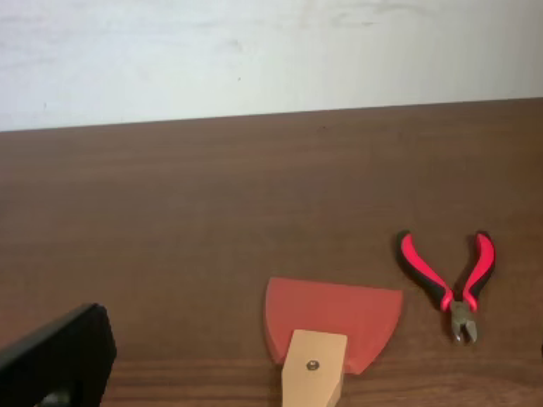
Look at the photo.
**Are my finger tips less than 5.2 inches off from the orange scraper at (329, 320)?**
No.

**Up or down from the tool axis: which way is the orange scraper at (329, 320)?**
Down.

